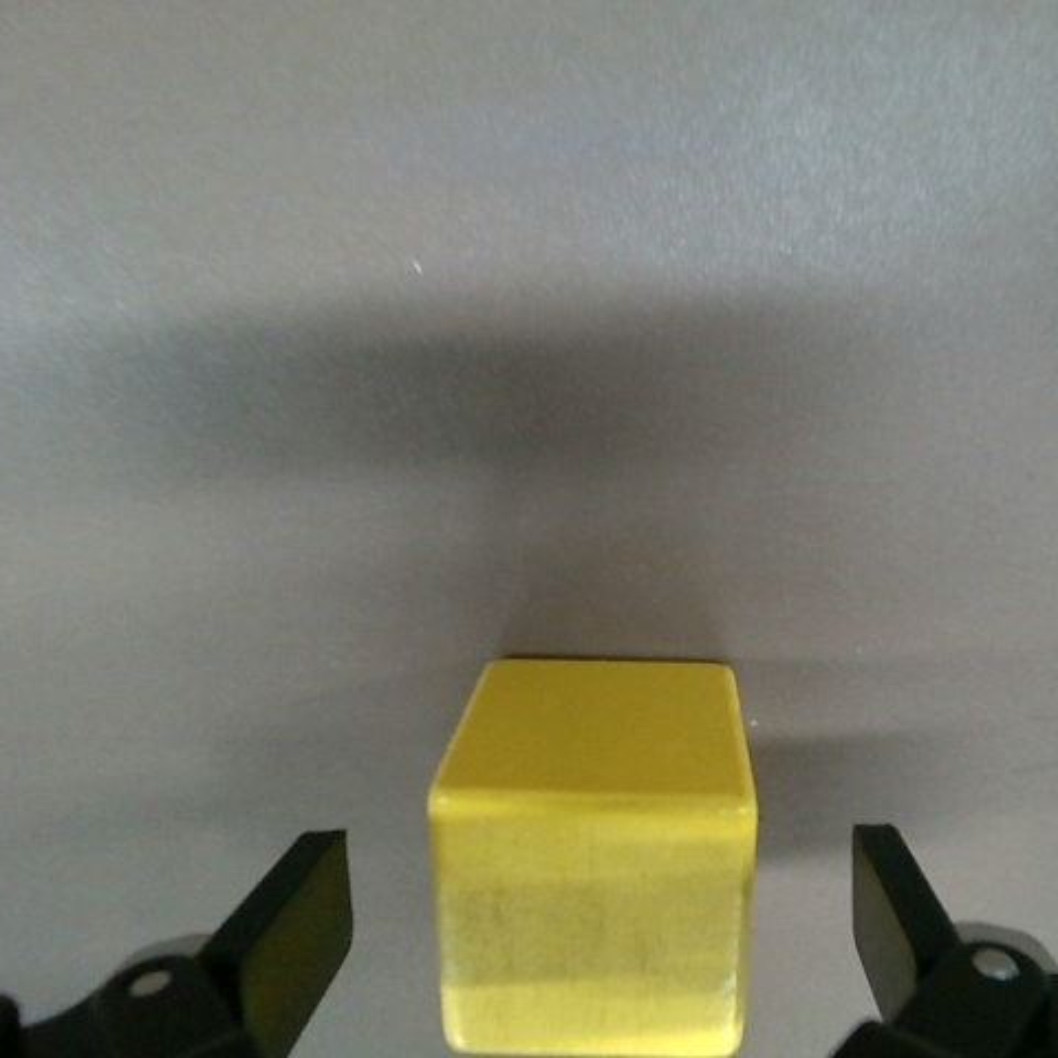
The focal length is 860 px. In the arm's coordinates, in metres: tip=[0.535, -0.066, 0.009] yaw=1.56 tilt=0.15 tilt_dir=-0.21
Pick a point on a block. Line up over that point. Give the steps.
Block: pixel (591, 880)
Going straight down, the gripper lands at: (601, 842)
Offset right in the picture ~ 0.002 m
Offset up in the picture ~ 0.019 m (measured parallel to the ground, though from here the point appears below the landing spot)
Picture right, in the arm's axes = (cos(yaw), sin(yaw)) = (cos(1.56), sin(1.56)) = (0.011, 1.000)
Picture up, in the arm's axes = (-sin(yaw), cos(yaw)) = (-1.000, 0.011)
Move = offset right * picture right + offset up * picture up = 0.002 * (0.011, 1.000) + 0.019 * (-1.000, 0.011) = (-0.019, 0.002) m
New position = tip + move = (0.535, -0.066) + (-0.019, 0.002) = (0.516, -0.064) m
Length of the move = sqrt((-0.019)**2 + 0.002**2) = 0.019 m
Lined up already (within 0.02 m)? 0.019 < 0.02, so yes
